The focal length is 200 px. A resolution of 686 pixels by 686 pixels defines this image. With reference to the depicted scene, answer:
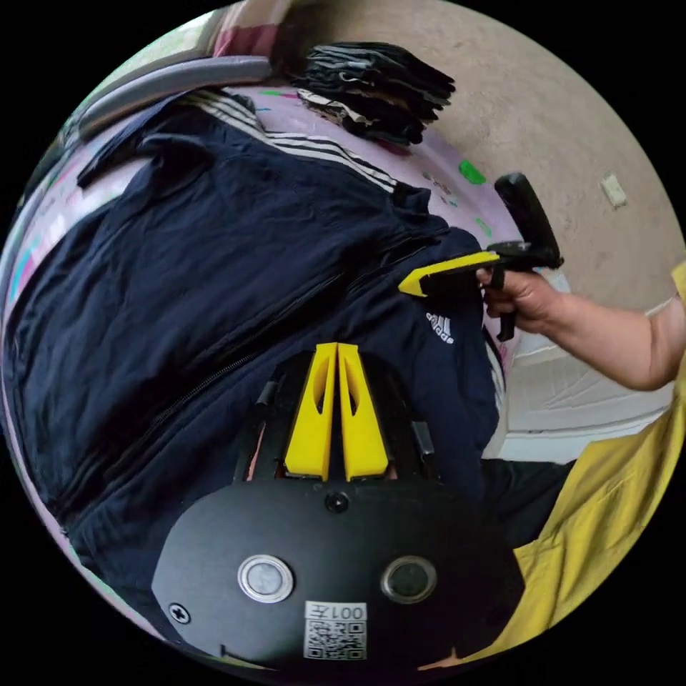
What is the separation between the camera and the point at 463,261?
0.579ft

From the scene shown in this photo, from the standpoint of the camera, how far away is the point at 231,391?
126 millimetres

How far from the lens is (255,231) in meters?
0.175

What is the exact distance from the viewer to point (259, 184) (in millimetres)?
188

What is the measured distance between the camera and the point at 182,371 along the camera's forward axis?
0.117m

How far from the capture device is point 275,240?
0.179 meters

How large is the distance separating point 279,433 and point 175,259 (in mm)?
191

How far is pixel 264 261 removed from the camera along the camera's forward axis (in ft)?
0.553

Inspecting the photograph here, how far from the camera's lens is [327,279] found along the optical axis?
0.177 meters

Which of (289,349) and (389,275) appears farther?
(389,275)

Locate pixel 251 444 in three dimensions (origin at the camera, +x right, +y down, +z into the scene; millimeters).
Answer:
(-36, 35, 65)

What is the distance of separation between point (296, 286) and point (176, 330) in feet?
0.340

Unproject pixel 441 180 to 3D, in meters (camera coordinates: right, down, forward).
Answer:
(0.305, -0.549, 0.476)

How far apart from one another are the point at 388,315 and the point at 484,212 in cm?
76.9

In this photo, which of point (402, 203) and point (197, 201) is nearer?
point (197, 201)

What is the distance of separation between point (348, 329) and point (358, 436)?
0.121 metres

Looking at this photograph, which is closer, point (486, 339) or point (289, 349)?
point (289, 349)

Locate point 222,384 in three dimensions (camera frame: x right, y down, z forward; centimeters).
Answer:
(-9.1, 2.6, 12.9)

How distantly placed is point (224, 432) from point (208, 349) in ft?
0.200

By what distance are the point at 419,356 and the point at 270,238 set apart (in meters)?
0.201

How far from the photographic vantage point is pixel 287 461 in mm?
61
